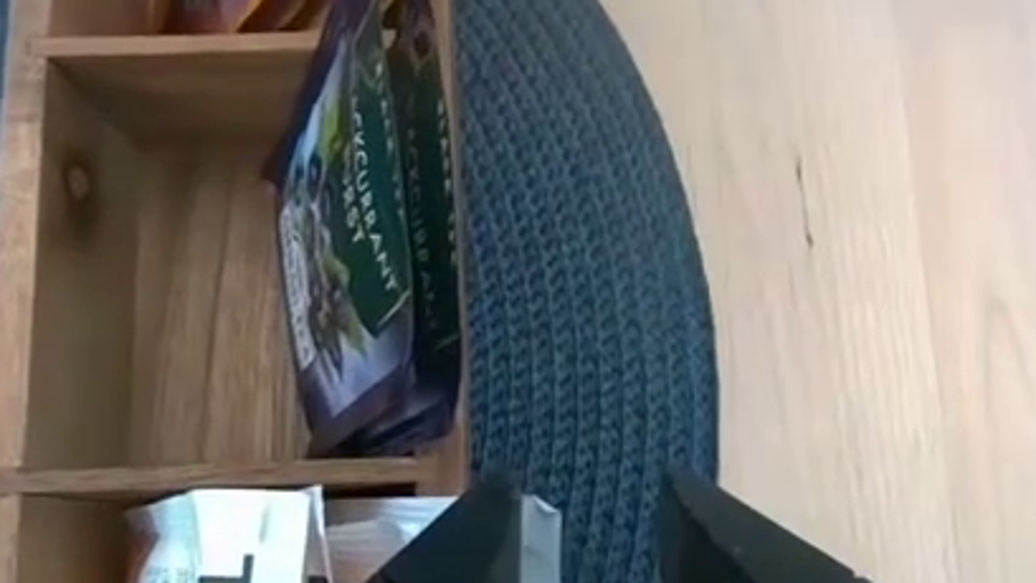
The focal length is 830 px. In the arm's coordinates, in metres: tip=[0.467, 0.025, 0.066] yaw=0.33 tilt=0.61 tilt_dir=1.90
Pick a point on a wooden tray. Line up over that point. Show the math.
Wooden tray: pixel (21, 318)
Where the gripper would land: (556, 558)
Error right in the picture ≈ -0.092 m
Error up in the picture ≈ 0.036 m
Picture right, in the arm's axes = (cos(yaw), sin(yaw)) = (cos(0.33), sin(0.33)) = (0.946, 0.324)
Picture up, in the arm's axes = (-sin(yaw), cos(yaw)) = (-0.324, 0.946)
Move = error right · picture right + error up · picture up = -0.092 · (0.946, 0.324) + 0.036 · (-0.324, 0.946) = (-0.099, 0.004) m
Target = tip + move = (0.467, 0.025) + (-0.099, 0.004) = (0.368, 0.029) m
Distance to move = √((-0.099)² + 0.004²) = 0.099 m
Lined up before the move (within 0.02 m)? 0.099 ≥ 0.02, so no
